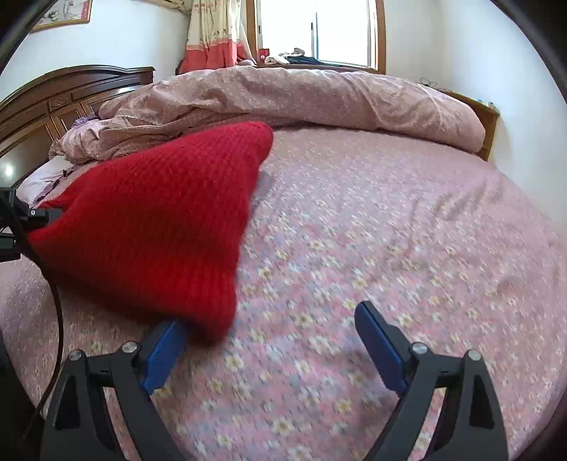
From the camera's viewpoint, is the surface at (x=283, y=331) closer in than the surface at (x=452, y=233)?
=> Yes
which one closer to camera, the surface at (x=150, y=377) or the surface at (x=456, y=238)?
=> The surface at (x=150, y=377)
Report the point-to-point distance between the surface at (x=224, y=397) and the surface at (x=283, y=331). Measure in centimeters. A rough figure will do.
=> ~5 cm
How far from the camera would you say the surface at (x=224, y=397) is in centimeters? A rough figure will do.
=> ~9 cm
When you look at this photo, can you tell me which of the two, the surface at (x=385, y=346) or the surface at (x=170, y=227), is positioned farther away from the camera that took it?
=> The surface at (x=170, y=227)
